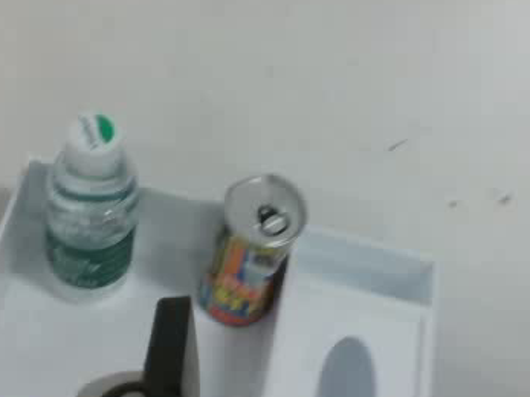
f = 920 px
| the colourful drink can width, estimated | 46 millimetres. |
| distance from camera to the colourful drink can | 587 millimetres. |
